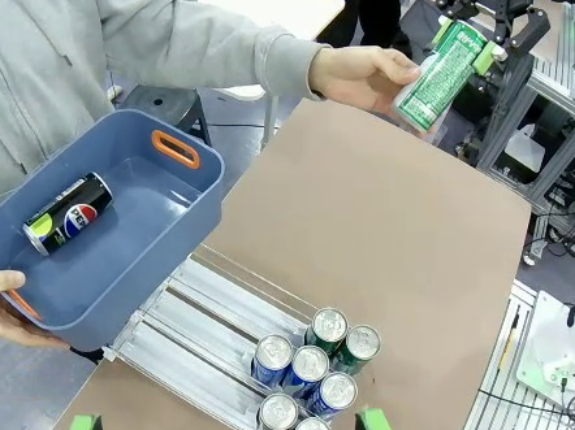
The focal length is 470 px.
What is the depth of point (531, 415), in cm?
85.4
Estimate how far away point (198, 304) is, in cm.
81.0
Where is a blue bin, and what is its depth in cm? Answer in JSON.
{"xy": [148, 155], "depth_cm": 64.0}
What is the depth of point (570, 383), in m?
0.84
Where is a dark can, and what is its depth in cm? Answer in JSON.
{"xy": [56, 224], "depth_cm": 54.4}
